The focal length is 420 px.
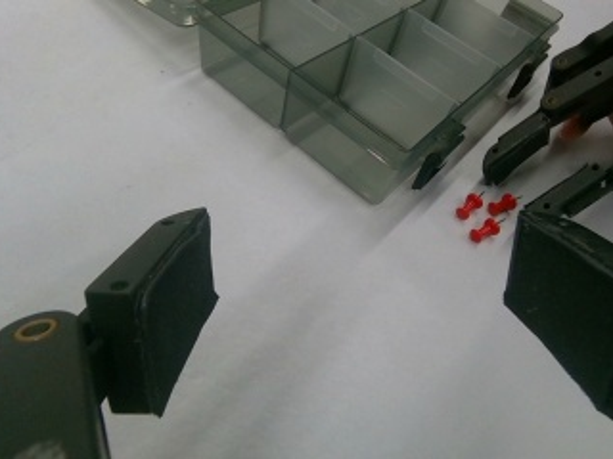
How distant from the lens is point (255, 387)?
5.93 inches

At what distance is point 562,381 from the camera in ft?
0.565

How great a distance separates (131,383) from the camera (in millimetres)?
72

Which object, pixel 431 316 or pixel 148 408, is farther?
pixel 431 316

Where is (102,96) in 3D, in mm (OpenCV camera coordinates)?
(-103, -67, 211)

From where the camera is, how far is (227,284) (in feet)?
0.556

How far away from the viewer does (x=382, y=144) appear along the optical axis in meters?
0.169

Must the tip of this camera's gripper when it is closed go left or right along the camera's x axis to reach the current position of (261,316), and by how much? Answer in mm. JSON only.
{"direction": "left", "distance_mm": 31}

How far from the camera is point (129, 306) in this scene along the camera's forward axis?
0.068 meters

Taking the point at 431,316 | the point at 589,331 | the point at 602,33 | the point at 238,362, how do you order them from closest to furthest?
the point at 589,331
the point at 238,362
the point at 431,316
the point at 602,33

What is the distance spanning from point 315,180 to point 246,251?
0.052 metres

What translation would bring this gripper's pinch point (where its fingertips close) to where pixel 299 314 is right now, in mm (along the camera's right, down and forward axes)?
(-16, 32, 57)

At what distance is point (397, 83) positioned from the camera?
0.674 ft

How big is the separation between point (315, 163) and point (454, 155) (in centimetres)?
8.3

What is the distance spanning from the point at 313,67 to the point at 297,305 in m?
0.110

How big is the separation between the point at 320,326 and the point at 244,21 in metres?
0.176

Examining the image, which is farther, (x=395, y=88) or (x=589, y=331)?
(x=395, y=88)

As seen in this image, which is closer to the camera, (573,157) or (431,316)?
(431,316)

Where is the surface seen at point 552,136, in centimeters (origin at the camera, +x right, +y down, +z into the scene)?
(15.7, -5.9, 26.0)

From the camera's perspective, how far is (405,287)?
0.183 m

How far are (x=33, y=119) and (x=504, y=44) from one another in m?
0.260

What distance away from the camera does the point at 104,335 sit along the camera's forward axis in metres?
0.070

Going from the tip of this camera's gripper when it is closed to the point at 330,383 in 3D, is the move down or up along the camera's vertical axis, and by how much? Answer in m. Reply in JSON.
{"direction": "down", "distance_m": 0.056}

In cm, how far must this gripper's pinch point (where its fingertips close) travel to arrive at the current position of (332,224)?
8.2

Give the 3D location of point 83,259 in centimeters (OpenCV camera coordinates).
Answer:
(-8.7, 1.2, 16.5)

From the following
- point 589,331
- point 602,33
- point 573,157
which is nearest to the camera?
point 589,331

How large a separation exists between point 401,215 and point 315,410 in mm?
100
